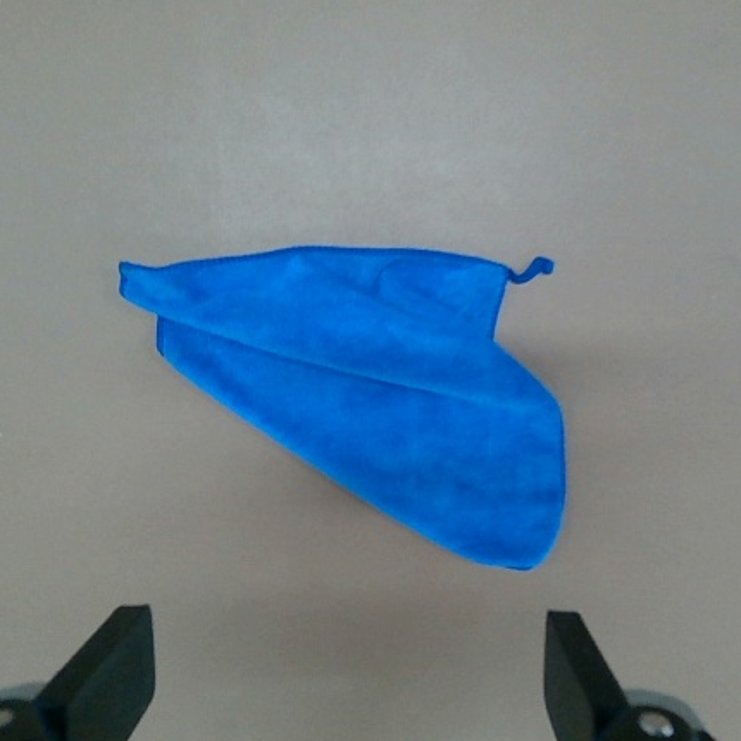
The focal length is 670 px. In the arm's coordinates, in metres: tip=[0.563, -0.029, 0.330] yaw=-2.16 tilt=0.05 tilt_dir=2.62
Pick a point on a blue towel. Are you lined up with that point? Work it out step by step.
Blue towel: at (357, 354)
Spot straight below the gripper: (378, 387)
Error right in the picture ~ -0.014 m
Error up in the picture ~ 0.025 m
Picture right, in the arm's axes = (cos(yaw), sin(yaw)) = (cos(-2.16), sin(-2.16)) = (-0.556, -0.831)
Picture up, in the arm's axes = (-sin(yaw), cos(yaw)) = (0.831, -0.556)
Move = error right * picture right + error up * picture up = -0.014 * (-0.556, -0.831) + 0.025 * (0.831, -0.556) = (0.029, -0.002) m
Target = tip + move = (0.563, -0.029) + (0.029, -0.002) = (0.592, -0.031) m
Distance to move = sqrt(0.029**2 + (-0.002)**2) = 0.029 m
Lined up (within 0.02 m)? 0.029 >= 0.02, so no
